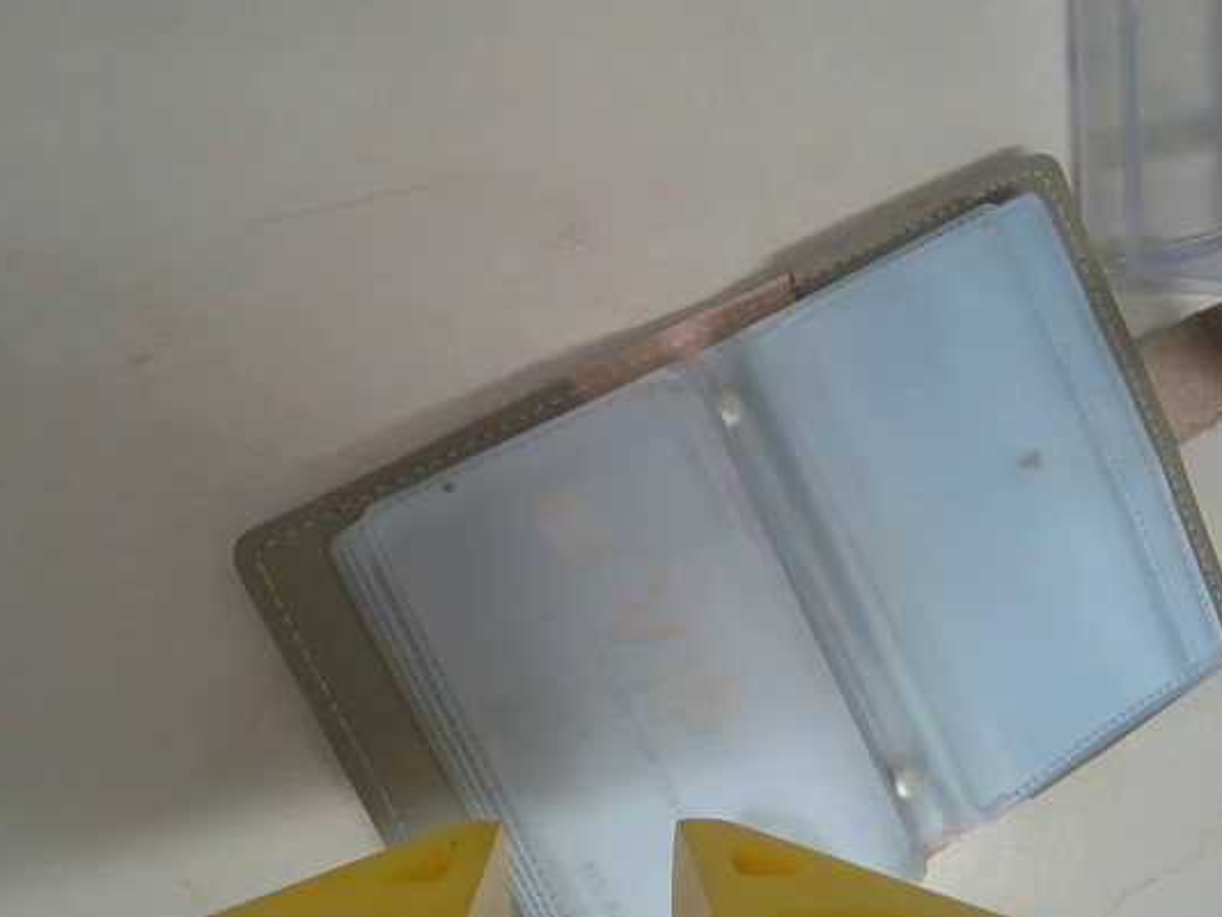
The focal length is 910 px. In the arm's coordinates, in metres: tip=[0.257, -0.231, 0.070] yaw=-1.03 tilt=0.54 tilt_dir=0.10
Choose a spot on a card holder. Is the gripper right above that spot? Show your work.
Card holder: pixel (760, 599)
Going straight down, the gripper lands at: (520, 773)
Error right in the picture: about 0.039 m
Error up in the picture: about 0.024 m
Picture right, in the arm's axes = (cos(yaw), sin(yaw)) = (cos(-1.03), sin(-1.03)) = (0.515, -0.857)
Picture up, in the arm's axes = (-sin(yaw), cos(yaw)) = (0.857, 0.515)
Move = error right * picture right + error up * picture up = 0.039 * (0.515, -0.857) + 0.024 * (0.857, 0.515) = (0.041, -0.021) m
Goal = tip + move = (0.257, -0.231) + (0.041, -0.021) = (0.298, -0.252) m
Distance to move = sqrt(0.041^2 + (-0.021)^2) = 0.046 m
Lined up (within 0.02 m)? 0.046 >= 0.02, so no
